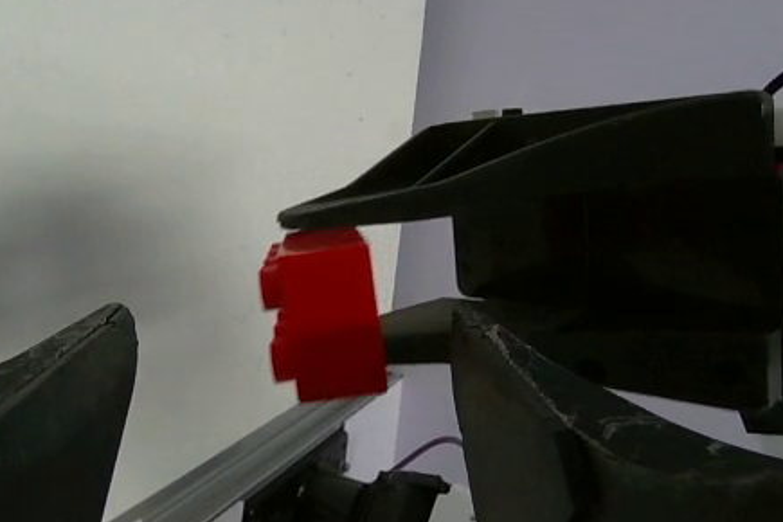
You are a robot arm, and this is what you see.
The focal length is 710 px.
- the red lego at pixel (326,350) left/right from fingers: right 0.3 inches
